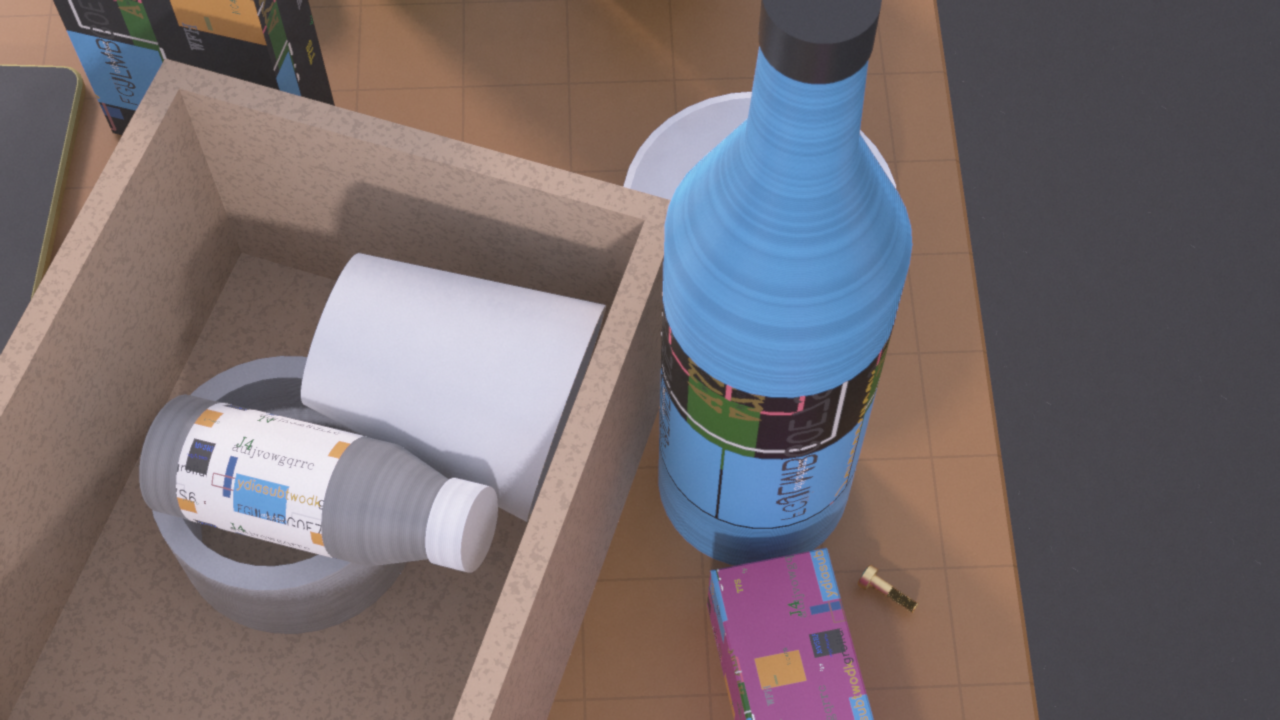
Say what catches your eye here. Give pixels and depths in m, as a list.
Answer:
- cup (453, 370): 0.619 m
- bottle (311, 487): 0.612 m

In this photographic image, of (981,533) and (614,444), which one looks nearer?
(614,444)

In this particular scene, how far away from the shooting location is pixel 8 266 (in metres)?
0.76

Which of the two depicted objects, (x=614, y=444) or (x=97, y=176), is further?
(x=97, y=176)

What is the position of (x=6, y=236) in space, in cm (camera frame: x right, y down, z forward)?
(-26.6, -5.2, 76.3)

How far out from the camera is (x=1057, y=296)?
1.80 meters

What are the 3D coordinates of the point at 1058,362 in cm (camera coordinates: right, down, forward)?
(40.7, 0.2, 176.5)

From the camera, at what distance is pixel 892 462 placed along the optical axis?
72.5 centimetres

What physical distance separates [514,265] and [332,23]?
0.642 ft

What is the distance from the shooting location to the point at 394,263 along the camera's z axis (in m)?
0.65

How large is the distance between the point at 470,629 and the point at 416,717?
0.04m

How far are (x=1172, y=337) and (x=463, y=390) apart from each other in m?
1.30

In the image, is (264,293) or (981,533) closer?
(981,533)

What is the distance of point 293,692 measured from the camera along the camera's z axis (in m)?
0.68

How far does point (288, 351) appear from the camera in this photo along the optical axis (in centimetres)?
74.4

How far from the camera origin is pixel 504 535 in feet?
2.32

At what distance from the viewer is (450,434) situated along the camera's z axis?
24.54 inches

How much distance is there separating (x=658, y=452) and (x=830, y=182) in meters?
0.24
